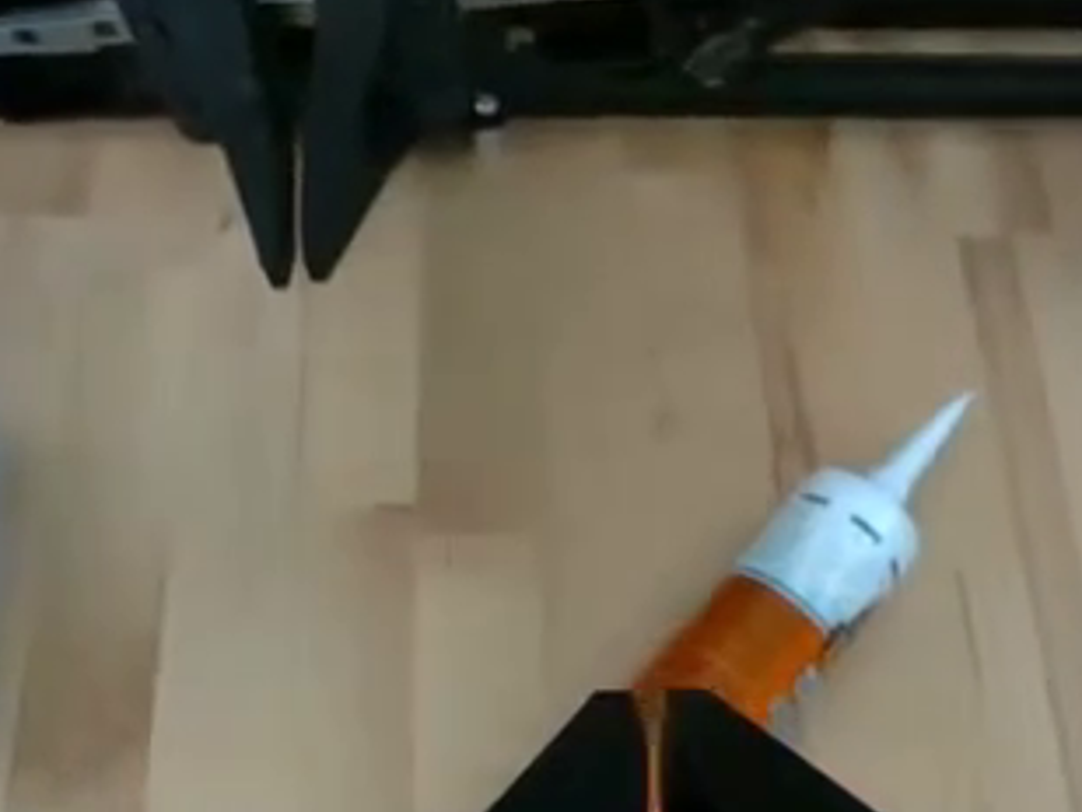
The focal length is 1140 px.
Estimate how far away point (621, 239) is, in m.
0.508
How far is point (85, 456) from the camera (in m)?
0.454
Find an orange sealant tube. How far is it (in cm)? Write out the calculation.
Position in the image: (828, 558)
Edge pixels: (731, 578), (829, 657)
Size in the image = √((829 - 731)² + (657 - 578)²) = 126 px
Real size ≈ 4.3 cm
Depth = focal length · real size / size in the image = 1140 · 4.3 / 126 = 38.9 cm
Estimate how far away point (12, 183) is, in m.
0.505
